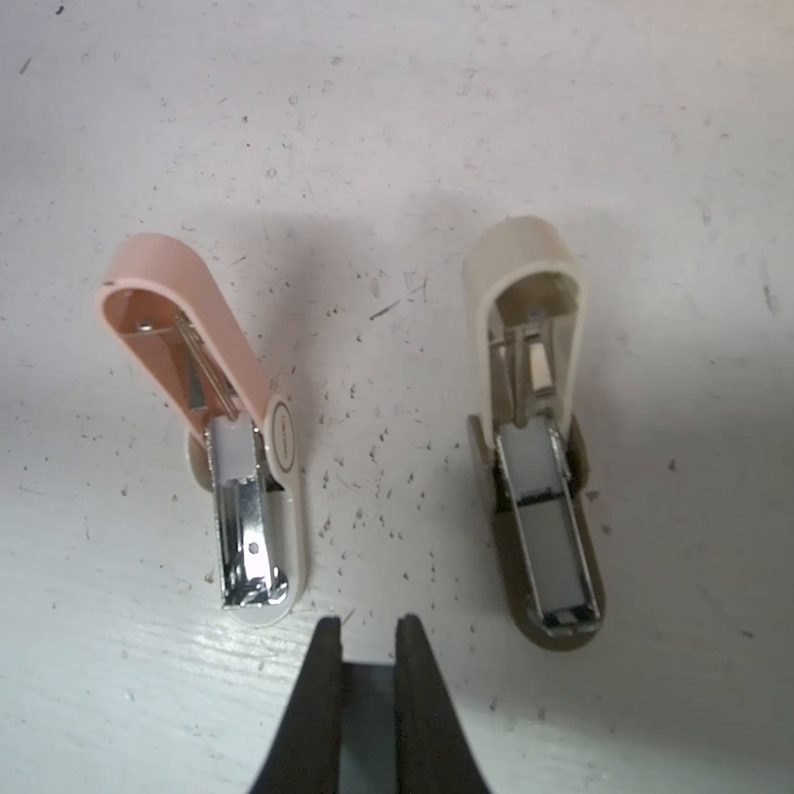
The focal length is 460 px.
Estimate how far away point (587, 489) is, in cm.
14.4
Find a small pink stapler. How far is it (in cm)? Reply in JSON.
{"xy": [162, 307], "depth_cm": 10.1}
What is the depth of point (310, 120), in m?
0.18
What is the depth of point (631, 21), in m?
0.16
